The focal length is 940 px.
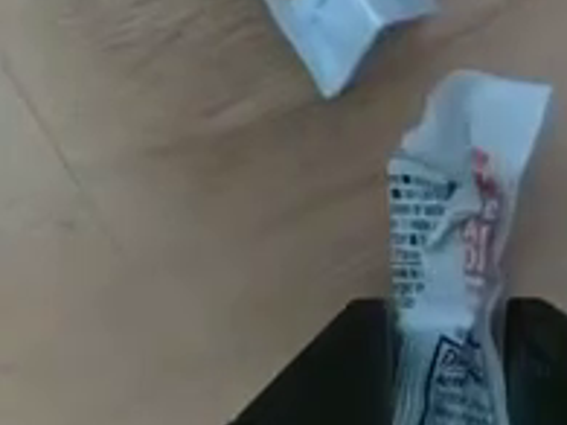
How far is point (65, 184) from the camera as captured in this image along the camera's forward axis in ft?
0.32

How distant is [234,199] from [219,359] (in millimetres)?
17

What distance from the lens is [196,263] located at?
0.10m

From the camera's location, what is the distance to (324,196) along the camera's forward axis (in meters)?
0.10

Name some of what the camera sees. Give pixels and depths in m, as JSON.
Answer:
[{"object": "small white sachet", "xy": [449, 333], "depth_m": 0.099}]

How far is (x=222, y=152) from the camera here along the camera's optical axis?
9.8 centimetres

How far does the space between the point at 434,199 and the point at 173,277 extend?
0.03 meters

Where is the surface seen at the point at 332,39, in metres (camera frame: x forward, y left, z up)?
(0.094, -0.005, 0.017)

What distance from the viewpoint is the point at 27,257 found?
0.325 ft

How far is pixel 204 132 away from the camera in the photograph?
0.321 feet

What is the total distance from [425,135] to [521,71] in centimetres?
1.2

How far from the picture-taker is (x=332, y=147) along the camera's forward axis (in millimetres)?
99

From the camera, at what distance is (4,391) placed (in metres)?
0.10

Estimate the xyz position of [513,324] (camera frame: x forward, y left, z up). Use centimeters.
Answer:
(9.8, -2.4, -1.2)

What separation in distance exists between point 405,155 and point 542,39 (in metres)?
0.02
